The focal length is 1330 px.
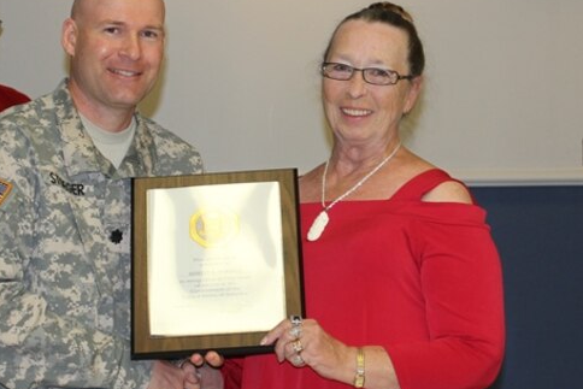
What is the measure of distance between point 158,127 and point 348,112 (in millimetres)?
453

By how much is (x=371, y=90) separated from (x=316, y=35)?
233 centimetres

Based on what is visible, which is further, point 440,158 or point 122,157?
point 440,158

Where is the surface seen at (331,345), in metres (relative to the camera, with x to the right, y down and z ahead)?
(0.06, 0.24, 2.15)

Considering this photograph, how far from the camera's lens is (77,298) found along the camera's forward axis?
229 cm

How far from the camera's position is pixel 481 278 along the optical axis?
2.22m

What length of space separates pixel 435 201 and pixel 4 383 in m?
0.78

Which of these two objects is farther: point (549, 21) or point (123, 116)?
point (549, 21)

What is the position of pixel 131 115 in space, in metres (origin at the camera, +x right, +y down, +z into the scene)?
(-0.30, -0.15, 2.47)

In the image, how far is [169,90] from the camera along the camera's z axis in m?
4.59

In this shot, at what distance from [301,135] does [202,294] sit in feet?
7.95

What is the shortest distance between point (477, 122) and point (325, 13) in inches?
25.8

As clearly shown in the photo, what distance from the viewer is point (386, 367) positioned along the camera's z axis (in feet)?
7.08

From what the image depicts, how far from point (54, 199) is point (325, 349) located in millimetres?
538

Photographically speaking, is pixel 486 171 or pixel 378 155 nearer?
pixel 378 155

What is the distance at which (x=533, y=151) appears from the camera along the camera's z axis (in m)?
4.66

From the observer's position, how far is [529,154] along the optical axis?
4656 millimetres

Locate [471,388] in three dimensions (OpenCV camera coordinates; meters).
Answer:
(0.30, 0.32, 2.21)

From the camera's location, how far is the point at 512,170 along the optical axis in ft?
15.3

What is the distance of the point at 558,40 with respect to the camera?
465cm

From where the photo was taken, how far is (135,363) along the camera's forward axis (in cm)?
228
